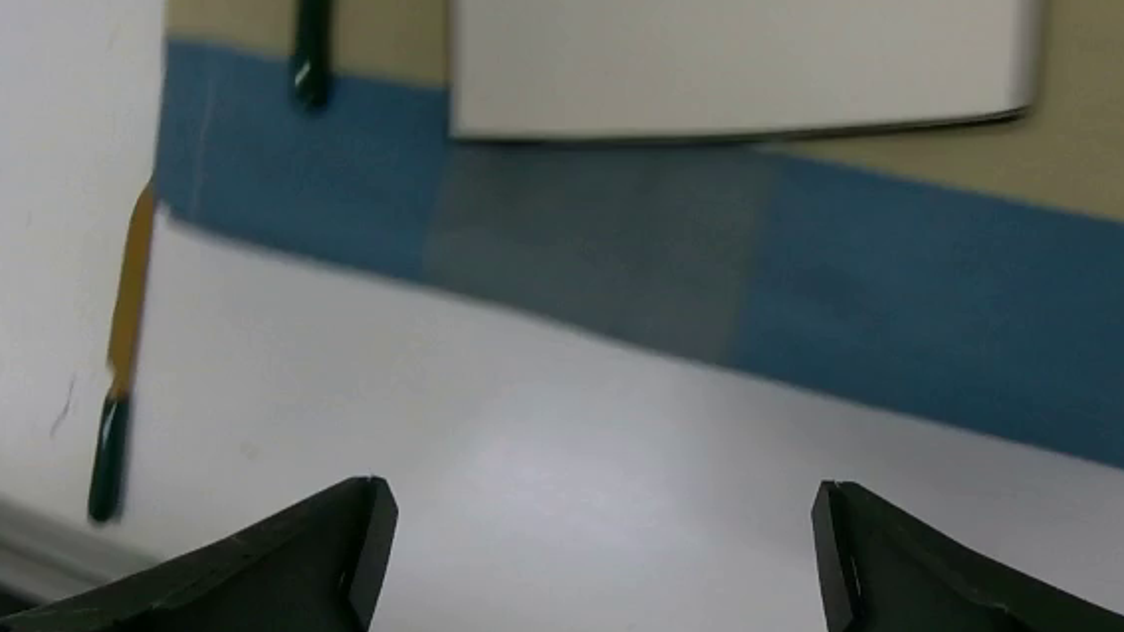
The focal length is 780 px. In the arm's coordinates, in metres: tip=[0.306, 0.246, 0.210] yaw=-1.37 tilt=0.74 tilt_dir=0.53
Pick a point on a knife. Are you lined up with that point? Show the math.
Knife: pixel (125, 323)
Where the gripper would land, going straight down: (746, 370)
Gap right in the picture ≈ -0.332 m
Gap up in the picture ≈ 0.012 m
Picture right, in the arm's axes = (cos(yaw), sin(yaw)) = (cos(-1.37), sin(-1.37)) = (0.199, -0.980)
Picture up, in the arm's axes = (-sin(yaw), cos(yaw)) = (0.980, 0.199)
Move = gap right × picture right + gap up × picture up = -0.332 × (0.199, -0.980) + 0.012 × (0.980, 0.199) = (-0.054, 0.328) m
Goal = tip + move = (0.306, 0.246) + (-0.054, 0.328) = (0.252, 0.574) m
Length of the move = √((-0.054)² + 0.328²) = 0.332 m
Lined up (within 0.02 m)? 0.332 ≥ 0.02, so no
